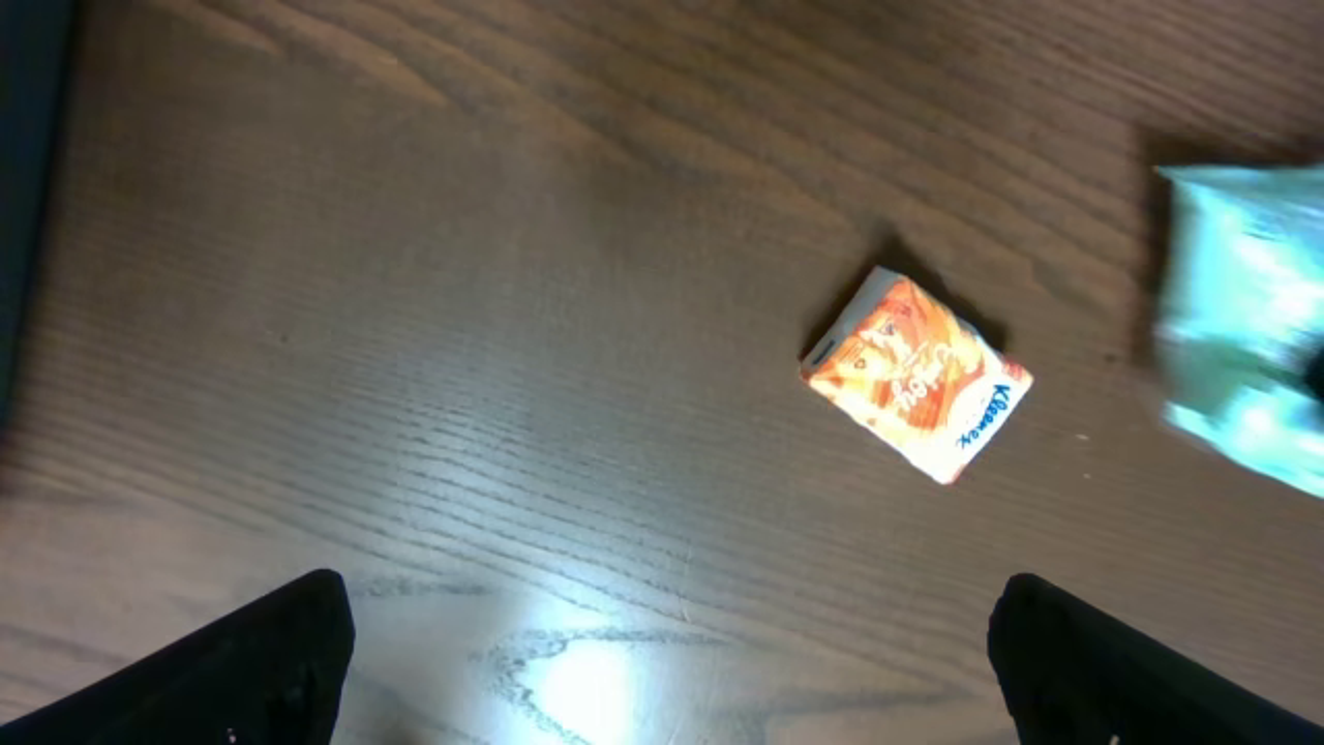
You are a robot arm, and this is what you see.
If this photo were printed on thin paper and viewed from the back against a light, which side would the orange packet at (903,365) be on, left or right?
A) right B) left
Answer: B) left
If paper is unrolled rightward across the image from beyond both, which of the pale teal foil packet at (1238,332) or the orange packet at (903,365) vanishes under it first?
A) the pale teal foil packet B) the orange packet
Answer: B) the orange packet
